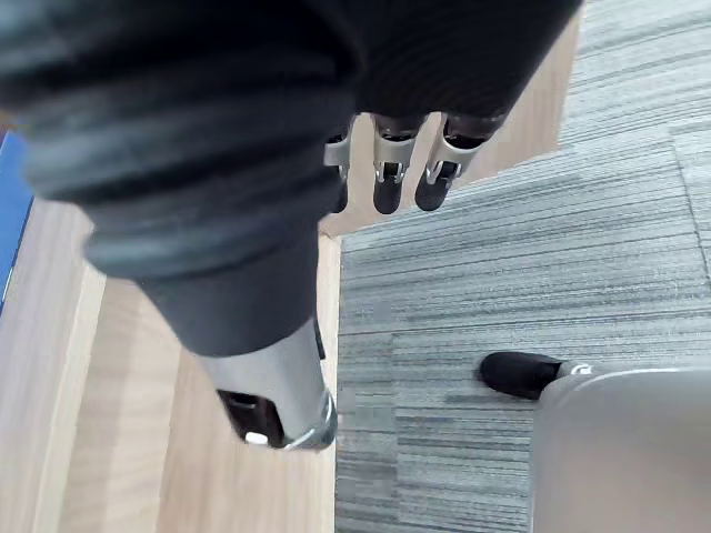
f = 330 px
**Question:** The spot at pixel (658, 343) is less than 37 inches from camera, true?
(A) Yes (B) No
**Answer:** (A) Yes

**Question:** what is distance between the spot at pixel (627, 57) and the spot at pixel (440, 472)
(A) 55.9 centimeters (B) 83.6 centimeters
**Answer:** (B) 83.6 centimeters

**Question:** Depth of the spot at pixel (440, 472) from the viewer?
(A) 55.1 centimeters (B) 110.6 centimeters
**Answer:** (A) 55.1 centimeters

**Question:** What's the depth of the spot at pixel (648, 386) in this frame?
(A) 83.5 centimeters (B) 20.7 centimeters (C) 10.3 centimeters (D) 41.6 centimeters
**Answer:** (B) 20.7 centimeters

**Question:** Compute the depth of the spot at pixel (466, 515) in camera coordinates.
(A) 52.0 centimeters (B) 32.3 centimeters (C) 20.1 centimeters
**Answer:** (A) 52.0 centimeters

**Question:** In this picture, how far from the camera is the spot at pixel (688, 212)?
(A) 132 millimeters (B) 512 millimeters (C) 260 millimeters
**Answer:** (B) 512 millimeters

